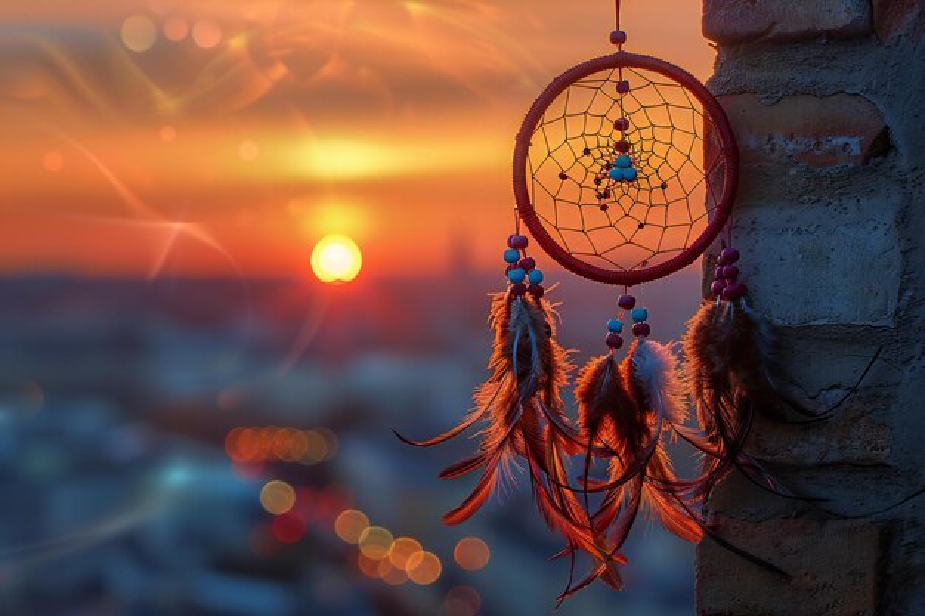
> How much jaw opening does the brick seen at [822, 262] require, in millimetres? Return JSON.
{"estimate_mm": 93}
> Quick check: width of the beaded string seen at [522, 268], in millimetres? Return JSON.
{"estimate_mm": 21}
> For this image, determine the depth of the beaded string seen at [522, 268]. Measure in millimetres. Return JSON.
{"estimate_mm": 1148}
> Tell me how wide the red hoop seen at [724, 152] is. Measure in millimetres. Return JSON.
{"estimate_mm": 137}
